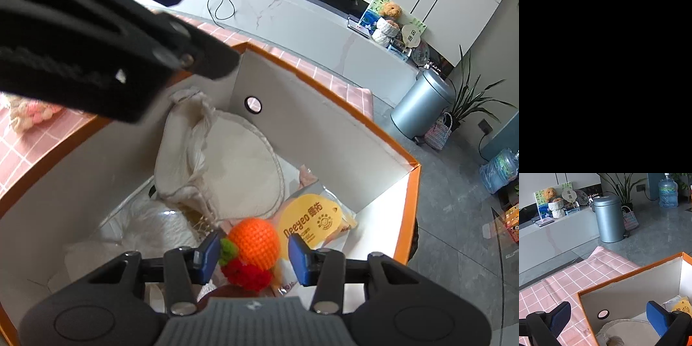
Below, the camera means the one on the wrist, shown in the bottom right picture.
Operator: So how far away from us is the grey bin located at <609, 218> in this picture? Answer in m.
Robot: 1.456 metres.
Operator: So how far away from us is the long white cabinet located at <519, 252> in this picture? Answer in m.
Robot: 1.302 metres.
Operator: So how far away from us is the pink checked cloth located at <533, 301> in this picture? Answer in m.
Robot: 0.423 metres.
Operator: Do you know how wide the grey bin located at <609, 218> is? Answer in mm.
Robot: roughly 230 millimetres
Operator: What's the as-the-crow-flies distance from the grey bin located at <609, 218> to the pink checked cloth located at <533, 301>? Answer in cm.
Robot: Just about 115.8 centimetres.
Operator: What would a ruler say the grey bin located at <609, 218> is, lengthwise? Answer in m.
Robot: close to 0.420 metres
